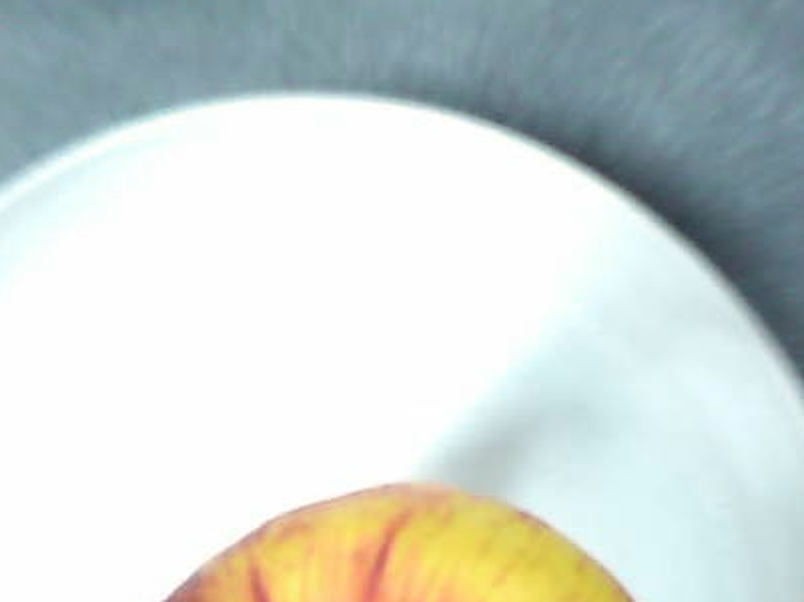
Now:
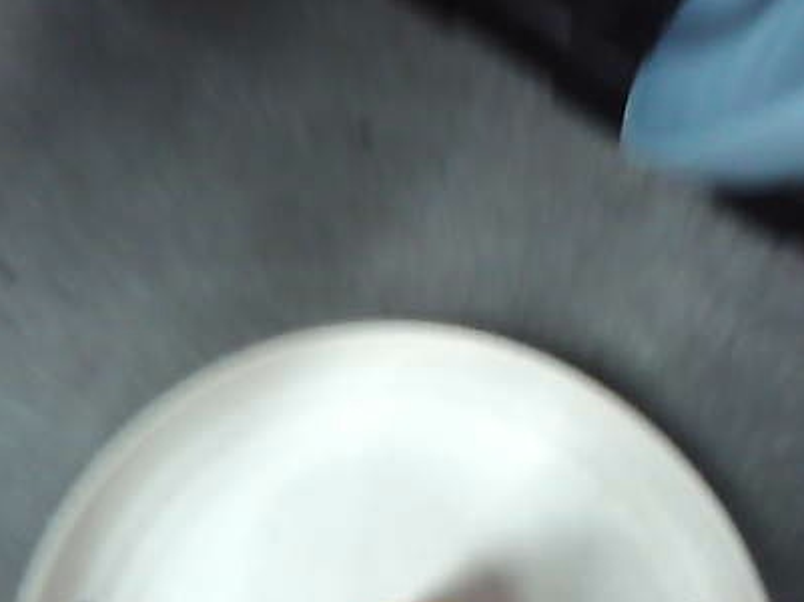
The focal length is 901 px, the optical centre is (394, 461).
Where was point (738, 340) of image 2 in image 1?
[795, 101]
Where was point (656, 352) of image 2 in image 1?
[676, 124]
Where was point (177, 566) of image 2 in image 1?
[14, 453]
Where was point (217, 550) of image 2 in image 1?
[68, 430]
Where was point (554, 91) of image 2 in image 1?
out of view
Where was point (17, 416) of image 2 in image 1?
out of view
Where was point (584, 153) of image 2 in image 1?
out of view
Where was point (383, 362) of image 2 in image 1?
[278, 147]
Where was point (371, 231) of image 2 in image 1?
out of view
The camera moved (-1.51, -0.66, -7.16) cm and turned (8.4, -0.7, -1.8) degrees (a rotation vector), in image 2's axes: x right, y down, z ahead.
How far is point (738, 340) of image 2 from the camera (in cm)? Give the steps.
Same point in image 1: (795, 101)
Lens distortion: small
With the camera's turn undone = (795, 101) rotated by (-8.4, 0.7, 1.8) degrees = (799, 257)
Disparity in y = 257 - 340 = -83 px
Pixels from centre = 257 - 461 = -204 px
Depth = (focal length · move down - pixels from centre · move ahead) / disparity = (901 · (-0.66) - (-204) · (-7.16)) / (-83) = (-594.66 - 1460.64) / (-83) = -2055.3 / (-83) = 24.8 cm
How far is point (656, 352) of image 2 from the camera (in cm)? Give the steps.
Same point in image 1: (676, 124)
Lens distortion: small
With the camera's turn undone = (676, 124) rotated by (-8.4, 0.7, 1.8) degrees = (684, 275)
Disparity in y = 275 - 352 = -77 px
Pixels from centre = 275 - 461 = -186 px
Depth = (focal length · move down - pixels from centre · move ahead) / disparity = (901 · (-0.66) - (-186) · (-7.16)) / (-77) = (-594.66 - 1331.76) / (-77) = -1926.42 / (-77) = 25.0 cm
